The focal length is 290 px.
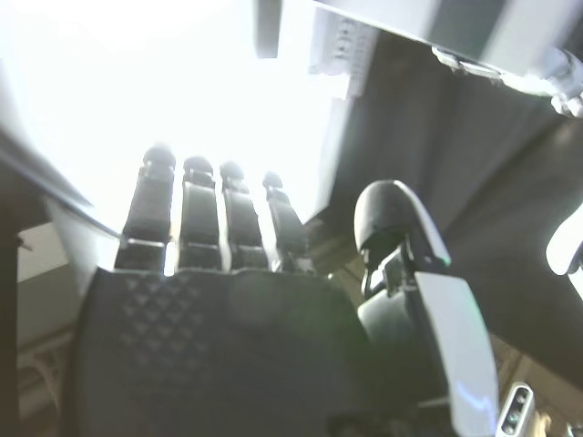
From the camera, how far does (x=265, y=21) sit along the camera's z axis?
0.739 feet

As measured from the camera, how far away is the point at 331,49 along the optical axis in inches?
11.42

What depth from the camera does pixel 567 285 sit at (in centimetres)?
72.1

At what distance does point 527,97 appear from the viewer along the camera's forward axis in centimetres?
61.0

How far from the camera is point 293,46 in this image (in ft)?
0.854

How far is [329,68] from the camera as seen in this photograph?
30.7cm
